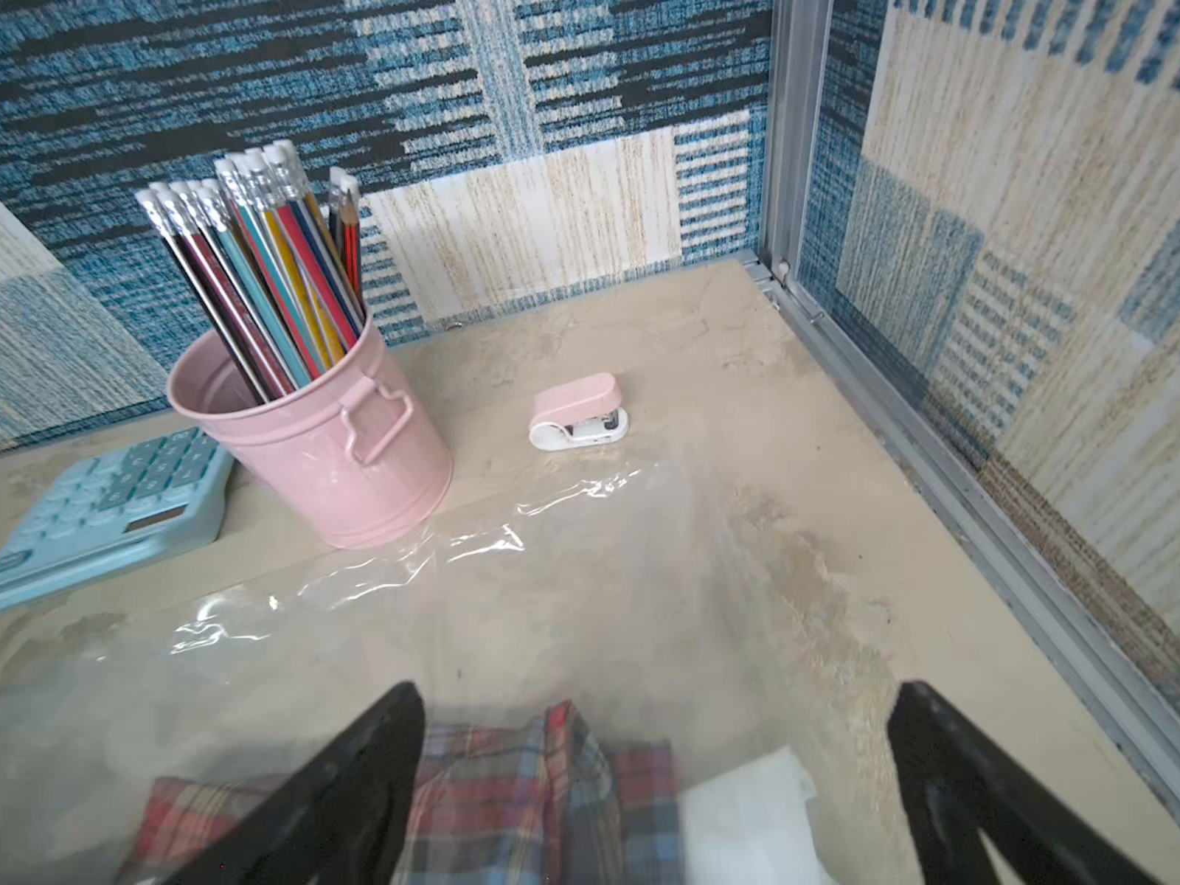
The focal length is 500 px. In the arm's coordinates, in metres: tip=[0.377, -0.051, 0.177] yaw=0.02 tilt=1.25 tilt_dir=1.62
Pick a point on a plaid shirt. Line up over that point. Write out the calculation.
Plaid shirt: pixel (538, 806)
Going straight down, the gripper lands at: (692, 856)
Offset right in the picture ≈ -0.057 m
Offset up in the picture ≈ 0.009 m
Picture right, in the arm's axes = (cos(yaw), sin(yaw)) = (cos(0.02), sin(0.02)) = (1.000, 0.020)
Picture up, in the arm's axes = (-sin(yaw), cos(yaw)) = (-0.020, 1.000)
Move = offset right * picture right + offset up * picture up = -0.057 * (1.000, 0.020) + 0.009 * (-0.020, 1.000) = (-0.057, 0.008) m
Goal = tip + move = (0.377, -0.051) + (-0.057, 0.008) = (0.320, -0.043) m
Length of the move = sqrt((-0.057)^2 + 0.008^2) = 0.058 m
Lined up already (within 0.02 m)? 0.058 >= 0.02, so no
